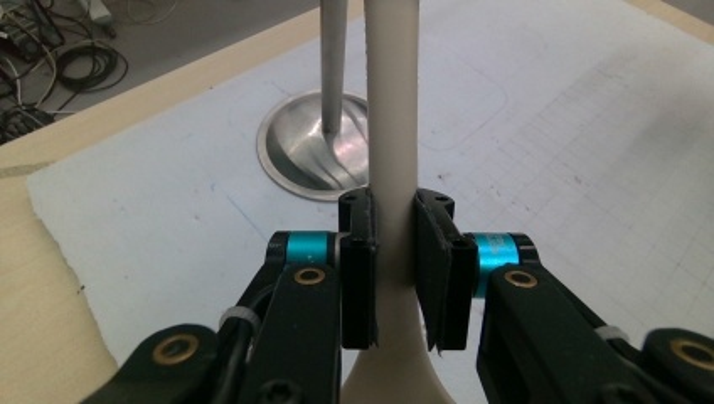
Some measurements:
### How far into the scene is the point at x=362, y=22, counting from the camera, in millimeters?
488 mm

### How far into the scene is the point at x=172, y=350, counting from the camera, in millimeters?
55 mm

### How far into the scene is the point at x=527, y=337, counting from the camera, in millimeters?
56 mm

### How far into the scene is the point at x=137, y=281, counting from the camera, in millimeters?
287 mm

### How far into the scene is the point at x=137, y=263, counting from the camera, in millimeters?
295 mm

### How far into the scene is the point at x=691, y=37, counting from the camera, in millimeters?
531 mm

